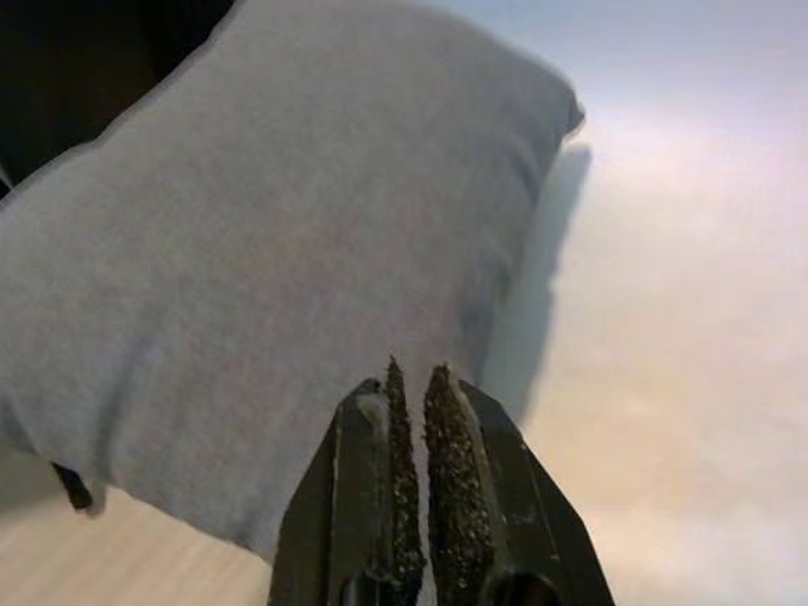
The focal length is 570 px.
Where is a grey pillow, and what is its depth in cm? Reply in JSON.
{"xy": [306, 212], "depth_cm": 24.0}
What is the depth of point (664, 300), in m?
0.345
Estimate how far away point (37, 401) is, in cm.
22.2
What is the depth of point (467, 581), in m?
0.074
